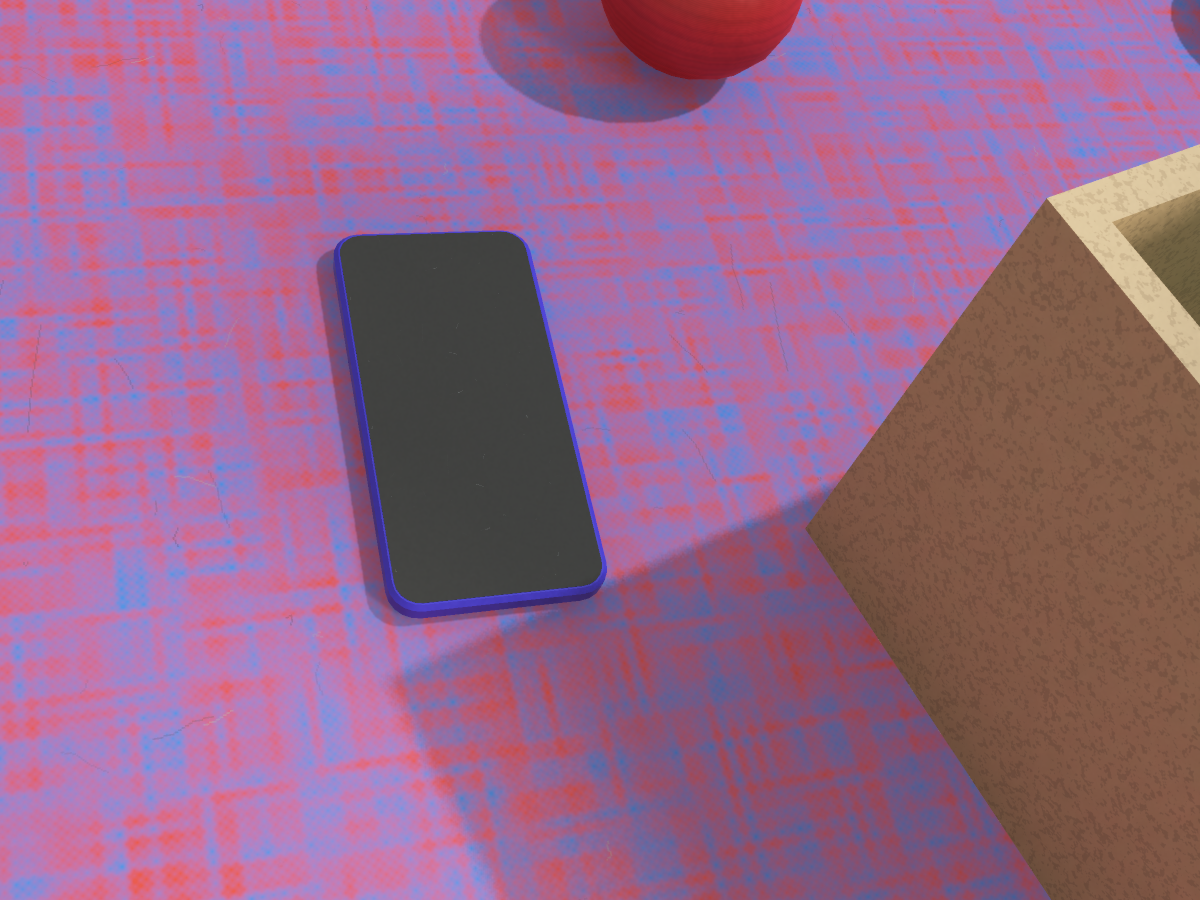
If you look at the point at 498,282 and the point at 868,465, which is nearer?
the point at 868,465

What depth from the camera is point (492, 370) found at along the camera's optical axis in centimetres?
47.9

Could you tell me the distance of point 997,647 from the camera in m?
0.42

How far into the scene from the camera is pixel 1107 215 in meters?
0.34

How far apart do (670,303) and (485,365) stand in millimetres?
81

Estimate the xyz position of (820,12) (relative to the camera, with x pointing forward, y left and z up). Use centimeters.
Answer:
(62.6, -9.7, 19.2)

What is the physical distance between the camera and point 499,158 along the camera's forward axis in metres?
0.54

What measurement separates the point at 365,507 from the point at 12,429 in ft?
0.36

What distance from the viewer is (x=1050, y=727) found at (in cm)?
40.7

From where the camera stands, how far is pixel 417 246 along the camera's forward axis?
499 mm

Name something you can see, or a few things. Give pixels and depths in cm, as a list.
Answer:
- phone (464, 425): 46.5 cm

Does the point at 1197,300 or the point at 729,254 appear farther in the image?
the point at 729,254

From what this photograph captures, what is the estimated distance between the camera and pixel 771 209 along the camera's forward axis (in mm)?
558

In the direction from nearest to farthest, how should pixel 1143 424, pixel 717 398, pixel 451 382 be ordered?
pixel 1143 424, pixel 451 382, pixel 717 398

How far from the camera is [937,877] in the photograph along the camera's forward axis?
0.43m

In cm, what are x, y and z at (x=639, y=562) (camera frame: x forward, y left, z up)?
(46.3, -1.3, -3.6)

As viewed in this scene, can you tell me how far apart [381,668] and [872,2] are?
1.273 ft

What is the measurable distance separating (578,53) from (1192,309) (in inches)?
10.25
